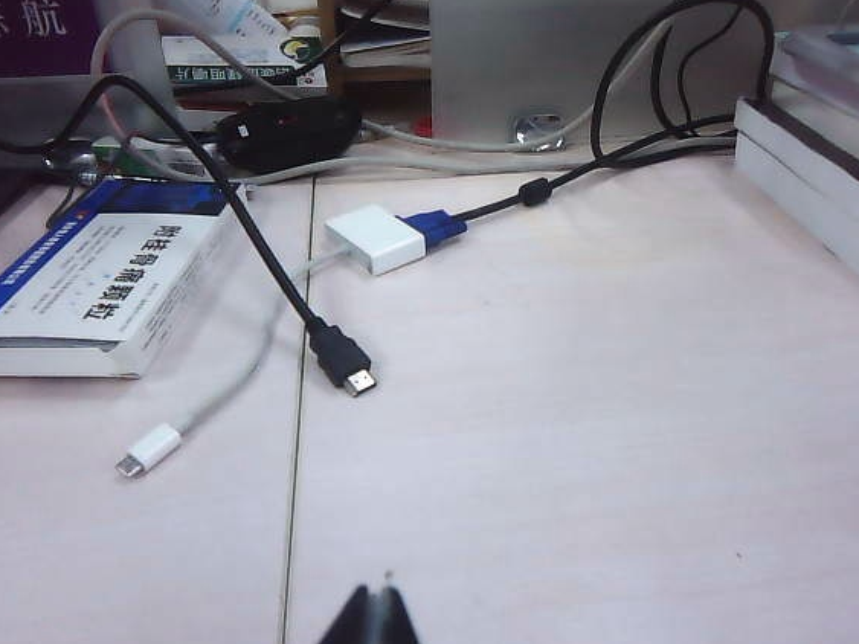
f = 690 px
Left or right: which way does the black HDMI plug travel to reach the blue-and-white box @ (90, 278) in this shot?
left

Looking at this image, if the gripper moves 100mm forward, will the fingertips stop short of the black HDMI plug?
yes

